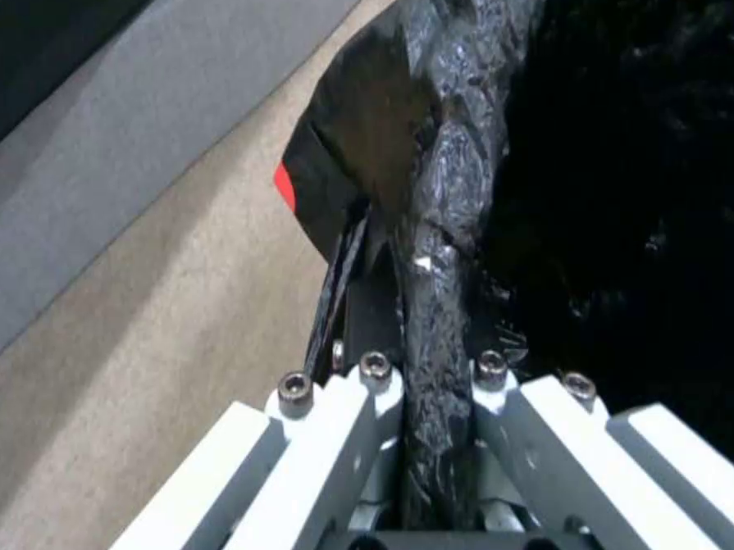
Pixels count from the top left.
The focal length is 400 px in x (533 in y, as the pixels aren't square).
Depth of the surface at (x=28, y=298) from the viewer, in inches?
~17.6 in.
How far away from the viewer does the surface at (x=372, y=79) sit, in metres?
~0.127 m.
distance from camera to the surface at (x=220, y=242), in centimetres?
~53.0 cm.
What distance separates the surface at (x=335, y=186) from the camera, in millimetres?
~166 mm.
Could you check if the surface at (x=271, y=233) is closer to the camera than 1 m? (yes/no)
Yes.
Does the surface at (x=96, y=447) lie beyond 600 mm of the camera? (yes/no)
No.
